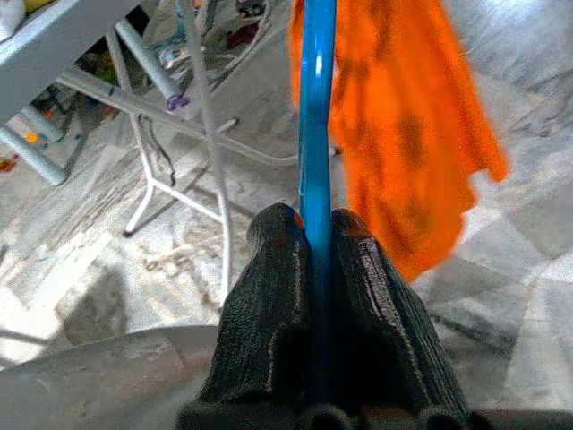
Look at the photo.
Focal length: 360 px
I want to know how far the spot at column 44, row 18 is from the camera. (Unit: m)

Around 0.433m.

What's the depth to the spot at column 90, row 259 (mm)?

About 1299mm.

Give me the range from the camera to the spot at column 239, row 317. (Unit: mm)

I'd say 62mm.

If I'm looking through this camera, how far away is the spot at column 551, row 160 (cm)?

Around 86.8cm.

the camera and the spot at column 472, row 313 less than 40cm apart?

no

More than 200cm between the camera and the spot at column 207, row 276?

no

